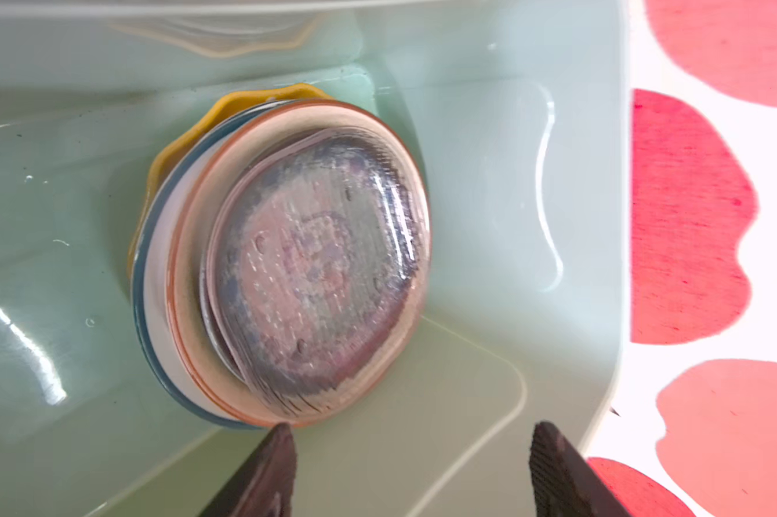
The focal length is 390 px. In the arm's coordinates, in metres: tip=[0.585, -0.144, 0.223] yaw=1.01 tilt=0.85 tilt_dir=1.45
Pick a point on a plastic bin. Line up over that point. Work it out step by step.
Plastic bin: pixel (73, 10)
Going straight down, the gripper lands at: (204, 303)
Error right in the picture ≈ -0.046 m
Error up in the picture ≈ 0.096 m
Picture right, in the arm's axes = (cos(yaw), sin(yaw)) = (cos(1.01), sin(1.01)) = (0.532, 0.847)
Picture up, in the arm's axes = (-sin(yaw), cos(yaw)) = (-0.847, 0.532)
Move = error right × picture right + error up × picture up = -0.046 × (0.532, 0.847) + 0.096 × (-0.847, 0.532) = (-0.106, 0.012) m
New position = tip + move = (0.585, -0.144) + (-0.106, 0.012) = (0.479, -0.132) m
Distance to move = √((-0.106)² + 0.012²) = 0.107 m
Already lined up (within 0.02 m)? 0.107 ≥ 0.02, so no
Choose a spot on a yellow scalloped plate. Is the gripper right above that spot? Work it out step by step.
Yellow scalloped plate: pixel (236, 101)
Going straight down, the gripper lands at: (204, 303)
Error right in the picture ≈ 0.040 m
Error up in the picture ≈ 0.096 m
Picture right, in the arm's axes = (cos(yaw), sin(yaw)) = (cos(1.01), sin(1.01)) = (0.532, 0.847)
Picture up, in the arm's axes = (-sin(yaw), cos(yaw)) = (-0.847, 0.532)
Move = error right × picture right + error up × picture up = 0.040 × (0.532, 0.847) + 0.096 × (-0.847, 0.532) = (-0.060, 0.085) m
New position = tip + move = (0.585, -0.144) + (-0.060, 0.085) = (0.525, -0.059) m
Distance to move = √((-0.060)² + 0.085²) = 0.104 m
Lined up (within 0.02 m)? 0.104 ≥ 0.02, so no
